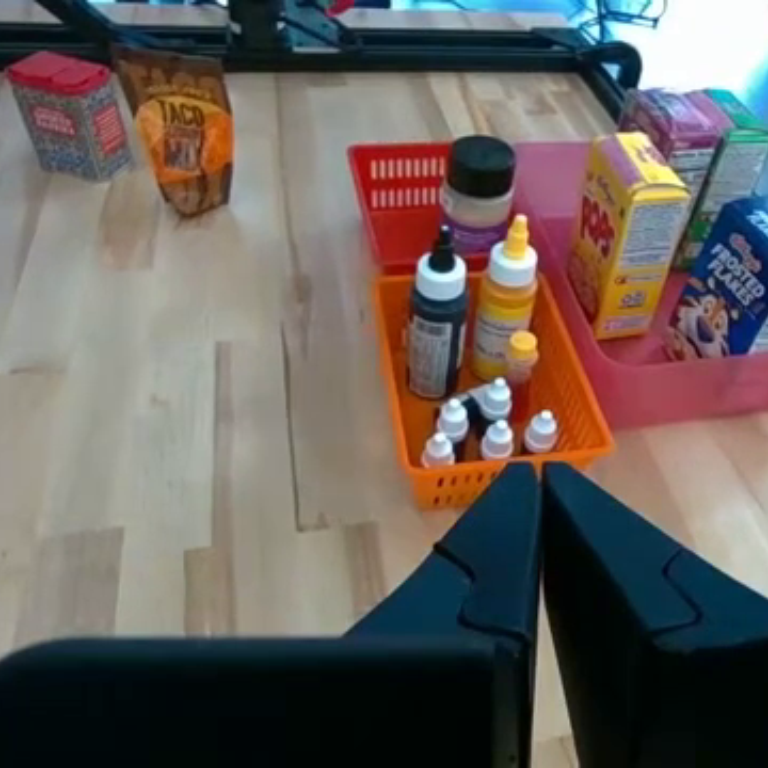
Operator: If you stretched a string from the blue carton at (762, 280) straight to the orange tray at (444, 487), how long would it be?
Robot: Roughly 21 centimetres.
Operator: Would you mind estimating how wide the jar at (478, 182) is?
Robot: Roughly 5 centimetres.
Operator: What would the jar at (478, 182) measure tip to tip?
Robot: Roughly 7 centimetres.
